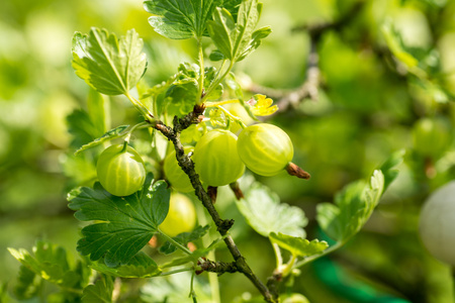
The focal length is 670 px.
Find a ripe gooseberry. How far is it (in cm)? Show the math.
Pixel: (217, 158)
Opposite edges: (213, 129), (221, 185)
Size in pixels = sqrt((221 - 213)^2 + (185 - 129)^2) = 57 px
Real size ≈ 1.7 cm
Distance from the camera = focal length * real size / size in pixels = 670 * 1.7 / 57 = 20.0 cm
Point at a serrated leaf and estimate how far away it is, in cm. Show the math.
Pixel: (118, 220)
Opposite edges: (78, 241), (169, 198)
Size in pixels = sqrt((169 - 78)^2 + (241 - 198)^2) = 101 px
Real size ≈ 3.1 cm
Distance from the camera = focal length * real size / size in pixels = 670 * 3.1 / 101 = 20.6 cm
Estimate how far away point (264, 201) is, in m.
0.25
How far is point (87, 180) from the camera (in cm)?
25.4
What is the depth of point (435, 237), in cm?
26.6
